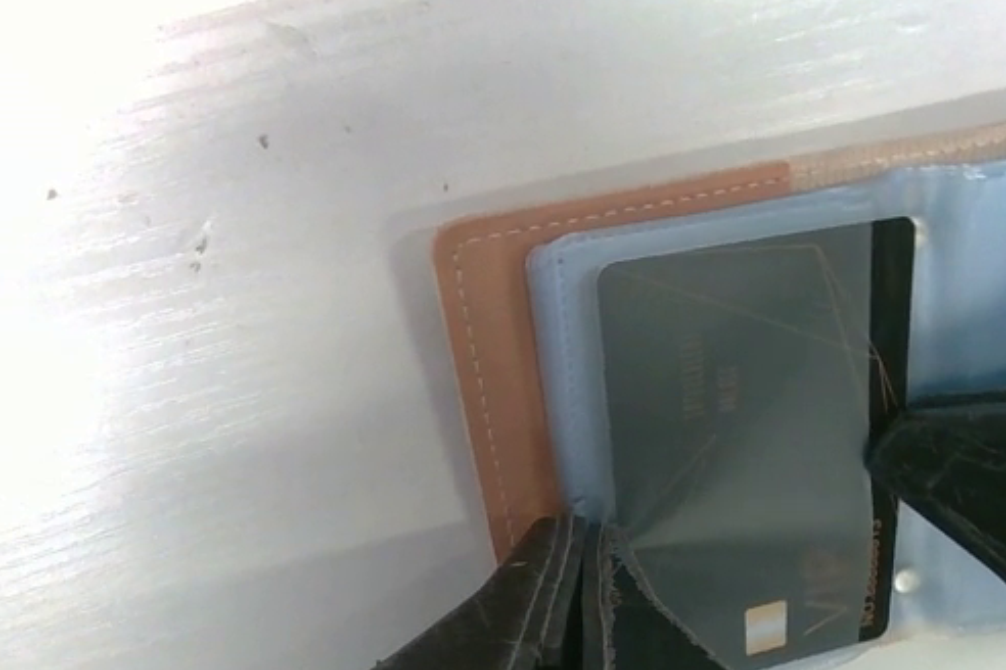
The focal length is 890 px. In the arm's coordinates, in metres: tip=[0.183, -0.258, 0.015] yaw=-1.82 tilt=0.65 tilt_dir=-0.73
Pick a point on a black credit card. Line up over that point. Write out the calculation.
Black credit card: at (747, 450)
Spot straight below the gripper: (569, 515)
Gap right in the picture ≈ 0.031 m
Gap up in the picture ≈ 0.011 m
Picture right, in the arm's axes = (cos(yaw), sin(yaw)) = (cos(-1.82), sin(-1.82)) = (-0.247, -0.969)
Picture up, in the arm's axes = (-sin(yaw), cos(yaw)) = (0.969, -0.247)
Move = gap right × picture right + gap up × picture up = 0.031 × (-0.247, -0.969) + 0.011 × (0.969, -0.247) = (0.003, -0.033) m
New position = tip + move = (0.183, -0.258) + (0.003, -0.033) = (0.186, -0.291) m
Length of the move = √(0.003² + (-0.033)²) = 0.033 m
Lined up to begin with (within 0.02 m)? 0.033 ≥ 0.02, so no
